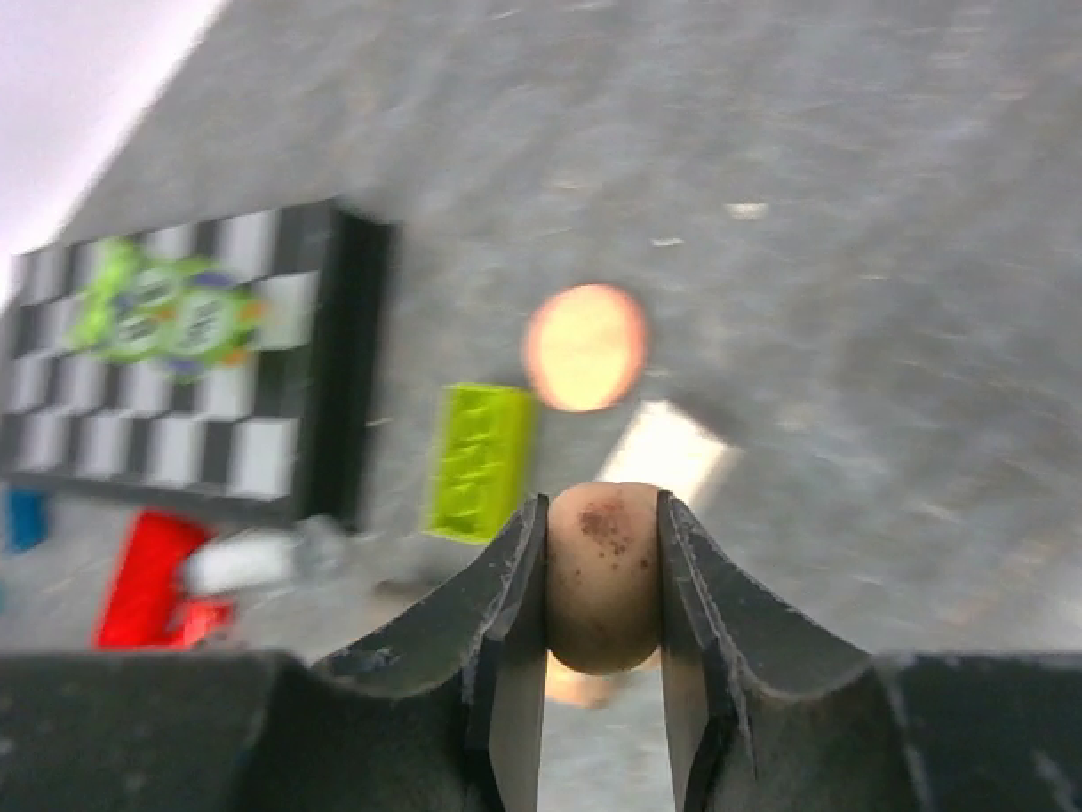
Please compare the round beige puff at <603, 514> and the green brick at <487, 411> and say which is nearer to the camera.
the round beige puff

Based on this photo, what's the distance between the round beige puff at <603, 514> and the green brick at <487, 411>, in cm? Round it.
~20 centimeters

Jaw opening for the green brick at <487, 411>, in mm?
~38 millimeters

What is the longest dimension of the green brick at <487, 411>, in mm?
~66 millimeters

